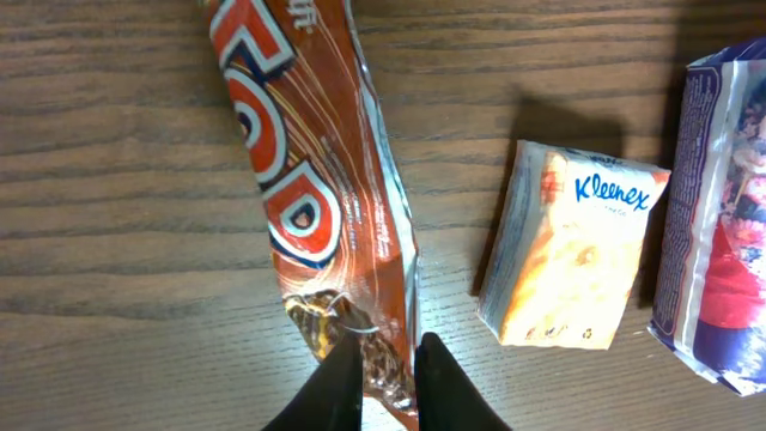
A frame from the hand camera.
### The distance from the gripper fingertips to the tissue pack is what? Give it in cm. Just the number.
7.5

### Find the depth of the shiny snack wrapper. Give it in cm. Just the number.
11.3

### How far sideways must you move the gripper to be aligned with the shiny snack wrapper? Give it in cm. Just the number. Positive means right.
-2.0

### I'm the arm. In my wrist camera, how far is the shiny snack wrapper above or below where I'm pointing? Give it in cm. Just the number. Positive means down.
-3.2

